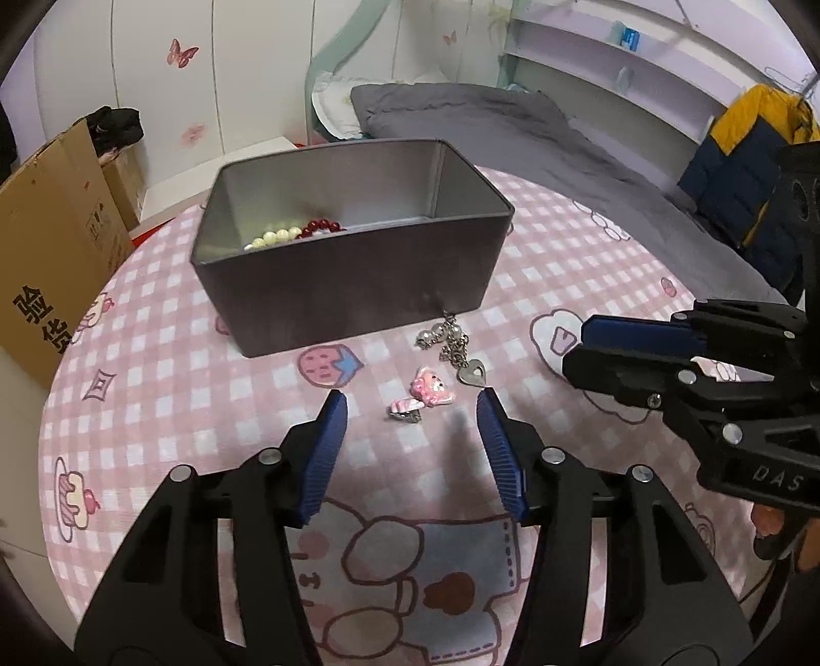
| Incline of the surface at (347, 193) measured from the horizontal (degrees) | 89 |
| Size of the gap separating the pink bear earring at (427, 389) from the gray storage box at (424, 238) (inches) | 1.0 |
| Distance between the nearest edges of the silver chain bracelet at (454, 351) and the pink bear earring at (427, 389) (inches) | 0.4 |
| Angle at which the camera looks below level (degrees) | 55 |
